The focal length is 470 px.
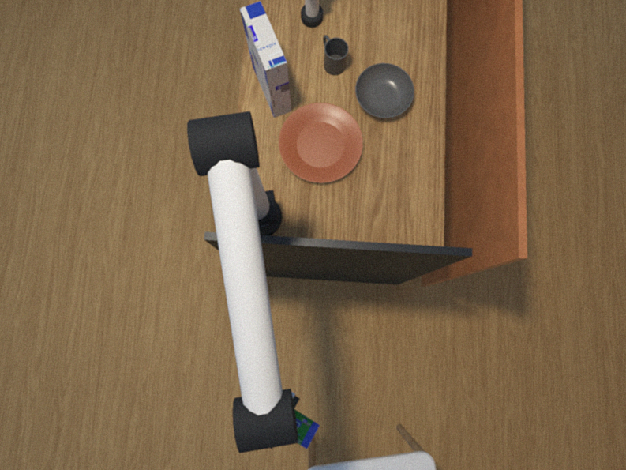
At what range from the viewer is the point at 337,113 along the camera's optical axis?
4.655 ft

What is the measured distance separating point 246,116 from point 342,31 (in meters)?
0.905

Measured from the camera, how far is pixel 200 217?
7.109ft

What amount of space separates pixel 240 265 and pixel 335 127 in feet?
2.605

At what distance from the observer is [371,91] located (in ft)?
4.745

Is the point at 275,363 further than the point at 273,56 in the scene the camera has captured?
No

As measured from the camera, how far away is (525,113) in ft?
7.446

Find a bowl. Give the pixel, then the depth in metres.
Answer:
[384,90], 1.447 metres

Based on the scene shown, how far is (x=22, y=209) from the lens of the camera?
2167 millimetres

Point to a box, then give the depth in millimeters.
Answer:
[267, 58], 1162 millimeters

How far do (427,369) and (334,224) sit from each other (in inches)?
40.09

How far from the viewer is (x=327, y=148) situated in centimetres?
141.3

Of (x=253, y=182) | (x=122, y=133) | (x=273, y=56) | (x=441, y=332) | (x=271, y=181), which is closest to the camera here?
(x=253, y=182)

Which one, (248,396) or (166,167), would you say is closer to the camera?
(248,396)

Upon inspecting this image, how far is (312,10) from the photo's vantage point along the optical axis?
1.423m

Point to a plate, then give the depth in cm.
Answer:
[320,142], 141.6 cm

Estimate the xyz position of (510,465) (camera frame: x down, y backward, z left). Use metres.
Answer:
(0.978, -1.988, -0.837)

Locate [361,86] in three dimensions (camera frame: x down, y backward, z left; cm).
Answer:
(-45.3, -143.0, -14.7)

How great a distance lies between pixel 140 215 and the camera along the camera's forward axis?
2167 millimetres

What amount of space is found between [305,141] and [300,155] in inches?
1.76

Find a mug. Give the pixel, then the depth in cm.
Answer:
(335, 51), 145.1 cm
